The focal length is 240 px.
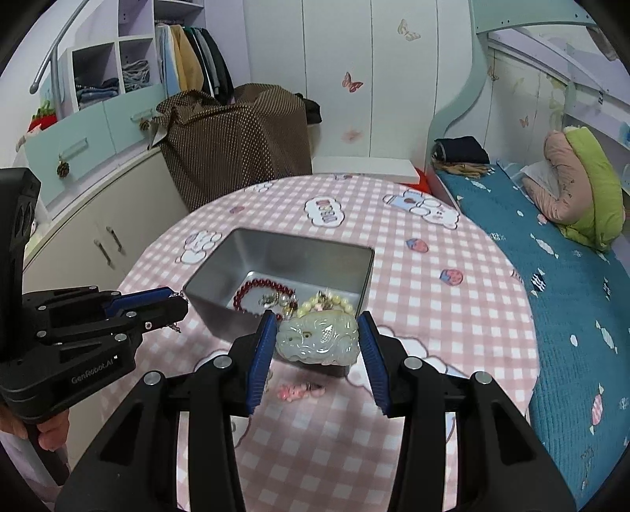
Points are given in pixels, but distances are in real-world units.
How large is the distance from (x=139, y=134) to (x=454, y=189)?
1475 mm

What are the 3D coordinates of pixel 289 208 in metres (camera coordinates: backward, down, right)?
(-0.402, -0.081, -0.043)

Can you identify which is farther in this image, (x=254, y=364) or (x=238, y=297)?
(x=238, y=297)

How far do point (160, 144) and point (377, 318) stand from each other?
3.472 ft

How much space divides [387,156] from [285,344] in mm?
1572

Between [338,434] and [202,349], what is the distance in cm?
15.1

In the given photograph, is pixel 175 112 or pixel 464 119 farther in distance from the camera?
pixel 464 119

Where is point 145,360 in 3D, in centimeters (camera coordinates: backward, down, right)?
(-19.7, 11.2, -18.1)

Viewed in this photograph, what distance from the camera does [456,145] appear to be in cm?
110.1

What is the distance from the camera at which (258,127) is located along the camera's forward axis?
2.410 feet

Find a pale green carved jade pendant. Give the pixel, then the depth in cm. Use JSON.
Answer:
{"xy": [317, 341], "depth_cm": 11.5}

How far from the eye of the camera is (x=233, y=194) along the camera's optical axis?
0.464 meters

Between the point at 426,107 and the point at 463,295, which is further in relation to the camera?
the point at 426,107

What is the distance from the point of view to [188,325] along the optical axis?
23.4cm

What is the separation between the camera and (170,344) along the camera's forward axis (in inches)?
8.44

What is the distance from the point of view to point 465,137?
1.130 metres

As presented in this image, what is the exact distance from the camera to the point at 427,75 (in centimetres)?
102.4

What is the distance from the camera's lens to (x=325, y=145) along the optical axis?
1466 millimetres
